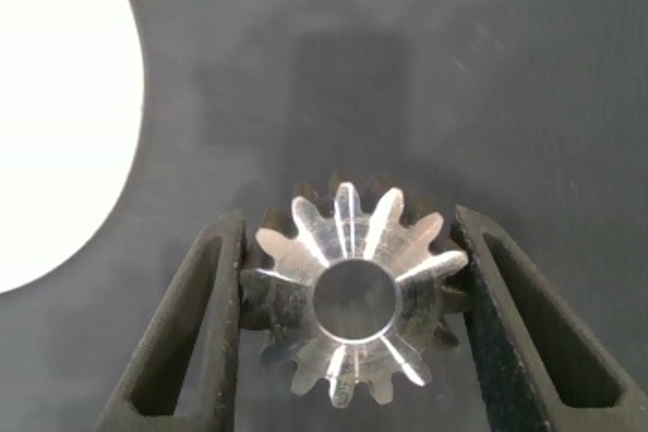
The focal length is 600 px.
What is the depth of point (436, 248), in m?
0.107
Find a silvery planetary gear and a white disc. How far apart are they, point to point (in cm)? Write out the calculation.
Silvery planetary gear: at (348, 239), depth ≈ 10.3 cm
White disc: at (2, 202), depth ≈ 17.9 cm
Gap in the image plane ≈ 9.8 cm
Depth gap = 17.9 − 10.3 = 7.6 cm
Distance = √(gap in the image plane² + depth gap²) = √(9.8² + 7.6²) = 12.4 cm
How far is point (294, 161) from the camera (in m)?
0.176
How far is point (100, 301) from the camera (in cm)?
19.2
